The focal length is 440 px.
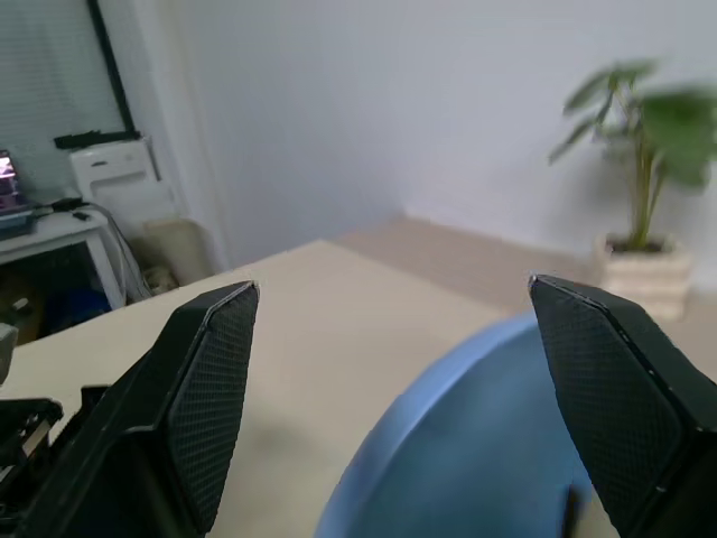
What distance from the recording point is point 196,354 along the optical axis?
67 mm

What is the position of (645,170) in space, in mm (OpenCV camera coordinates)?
(318, -106, 475)

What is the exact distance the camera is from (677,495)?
59mm

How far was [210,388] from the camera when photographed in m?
0.070

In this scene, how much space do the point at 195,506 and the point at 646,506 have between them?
65 mm

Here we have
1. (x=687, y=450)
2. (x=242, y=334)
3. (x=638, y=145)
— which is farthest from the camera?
(x=638, y=145)

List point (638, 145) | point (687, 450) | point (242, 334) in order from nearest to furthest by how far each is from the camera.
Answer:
1. point (687, 450)
2. point (242, 334)
3. point (638, 145)

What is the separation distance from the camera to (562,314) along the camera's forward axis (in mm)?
87

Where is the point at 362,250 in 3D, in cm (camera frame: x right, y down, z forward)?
(1.6, -3.1, 77.4)

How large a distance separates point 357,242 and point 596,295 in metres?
0.726

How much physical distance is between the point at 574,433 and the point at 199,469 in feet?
0.217

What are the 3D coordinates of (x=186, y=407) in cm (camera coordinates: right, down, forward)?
(-2.4, 2.0, 6.2)

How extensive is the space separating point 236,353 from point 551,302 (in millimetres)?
65

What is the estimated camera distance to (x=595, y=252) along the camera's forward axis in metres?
0.517

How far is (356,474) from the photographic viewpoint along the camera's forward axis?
113mm

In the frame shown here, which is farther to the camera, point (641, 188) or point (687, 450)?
point (641, 188)

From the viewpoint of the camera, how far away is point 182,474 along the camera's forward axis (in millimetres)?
60

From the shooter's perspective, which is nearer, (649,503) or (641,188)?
(649,503)

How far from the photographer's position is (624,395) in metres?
0.067

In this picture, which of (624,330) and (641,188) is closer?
(624,330)

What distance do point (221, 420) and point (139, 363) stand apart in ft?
0.058

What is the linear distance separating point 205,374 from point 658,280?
545 mm

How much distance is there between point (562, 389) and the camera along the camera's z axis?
0.087 meters
